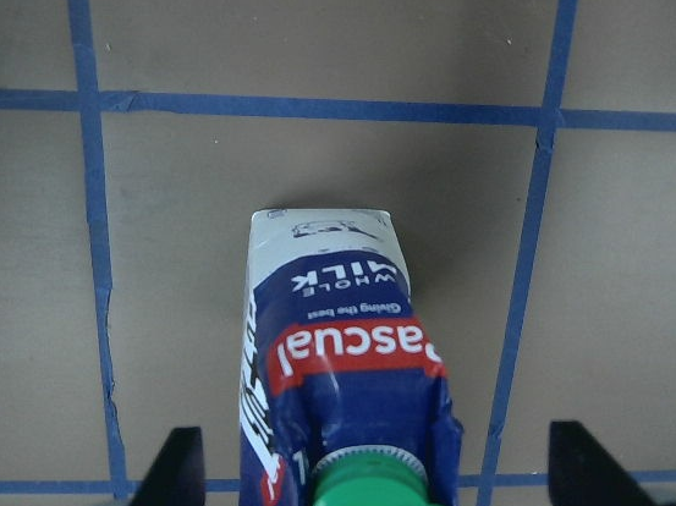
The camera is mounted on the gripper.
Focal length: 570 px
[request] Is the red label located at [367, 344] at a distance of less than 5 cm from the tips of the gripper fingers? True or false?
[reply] true
